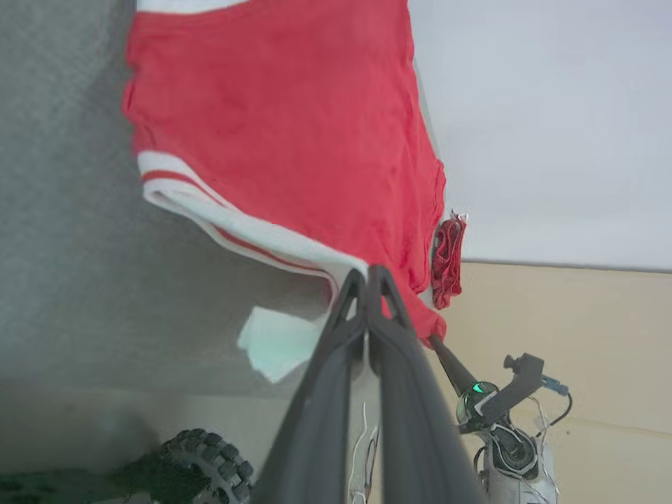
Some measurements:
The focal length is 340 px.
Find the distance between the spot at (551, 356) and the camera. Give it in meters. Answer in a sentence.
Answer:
Seen from the camera, the spot at (551, 356) lies at a depth of 1.071 metres.
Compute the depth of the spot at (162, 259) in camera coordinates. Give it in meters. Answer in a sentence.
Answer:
The z-distance from the camera to the spot at (162, 259) is 0.199 metres.
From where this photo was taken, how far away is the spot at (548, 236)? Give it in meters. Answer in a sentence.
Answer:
Relative to the camera, the spot at (548, 236) sits at a depth of 1.065 metres.
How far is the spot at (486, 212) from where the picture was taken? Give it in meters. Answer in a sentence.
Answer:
The camera sees the spot at (486, 212) at a depth of 1.063 metres.
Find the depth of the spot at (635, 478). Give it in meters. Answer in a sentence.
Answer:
The camera sees the spot at (635, 478) at a depth of 0.893 metres.
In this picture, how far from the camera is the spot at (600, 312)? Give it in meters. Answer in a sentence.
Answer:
The spot at (600, 312) has a depth from the camera of 1.062 metres.
